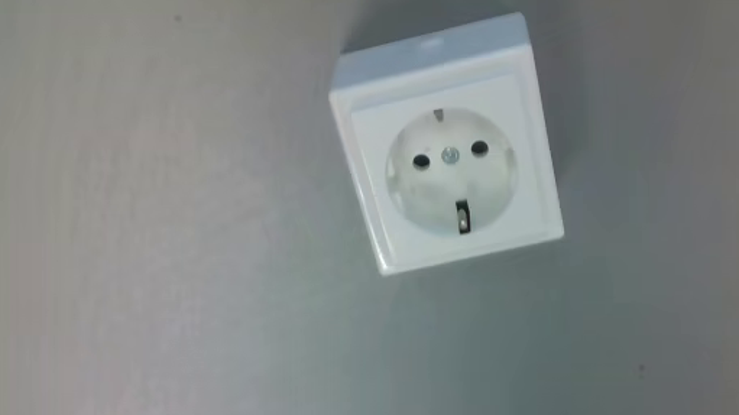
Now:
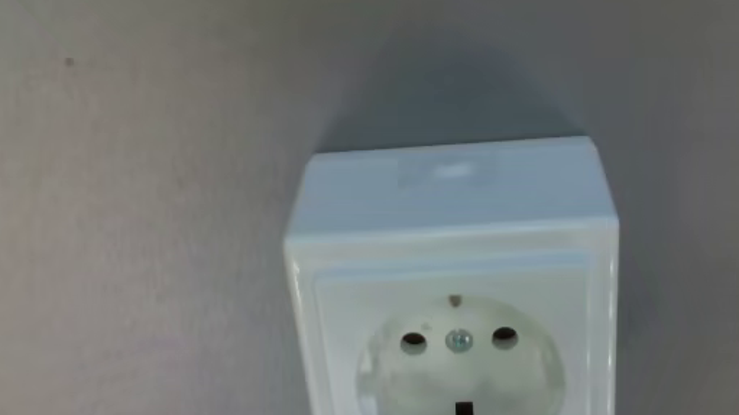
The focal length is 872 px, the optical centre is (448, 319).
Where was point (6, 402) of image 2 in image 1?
[158, 271]
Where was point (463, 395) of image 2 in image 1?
[459, 195]
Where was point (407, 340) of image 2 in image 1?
[417, 162]
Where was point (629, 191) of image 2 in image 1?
[555, 48]
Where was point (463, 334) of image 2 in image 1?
[452, 151]
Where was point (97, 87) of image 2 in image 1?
[196, 32]
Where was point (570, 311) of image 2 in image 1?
[512, 111]
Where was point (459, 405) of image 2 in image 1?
[458, 203]
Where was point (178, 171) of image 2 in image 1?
[254, 82]
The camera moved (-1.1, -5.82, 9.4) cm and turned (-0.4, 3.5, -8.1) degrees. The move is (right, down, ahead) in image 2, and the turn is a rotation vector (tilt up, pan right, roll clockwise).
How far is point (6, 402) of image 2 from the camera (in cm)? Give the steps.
In image 1: (158, 271)
Lens distortion: small
Corrected for the turn = (158, 271) rotated by (0.4, -3.5, 8.1) degrees = (108, 219)
Disparity in y = 219 - 402 = -183 px
Pixels from centre = 219 - 319 = -100 px
Depth = (focal length · move down - pixels from centre · move ahead) / disparity = (872 · (-5.82) - (-100) · 9.4) / (-183) = (-5075.04 - (-940)) / (-183) = -4135.04 / (-183) = 22.6 cm
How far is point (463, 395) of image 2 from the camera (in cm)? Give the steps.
In image 1: (459, 195)
Lens distortion: small
Corrected for the turn = (459, 195) rotated by (0.4, -3.5, 8.1) degrees = (424, 188)
Disparity in y = 188 - 395 = -207 px
Pixels from centre = 188 - 319 = -131 px
Depth = (focal length · move down - pixels from centre · move ahead) / disparity = (872 · (-5.82) - (-131) · 9.4) / (-207) = (-5075.04 - (-1231.4)) / (-207) = -3843.64 / (-207) = 18.6 cm
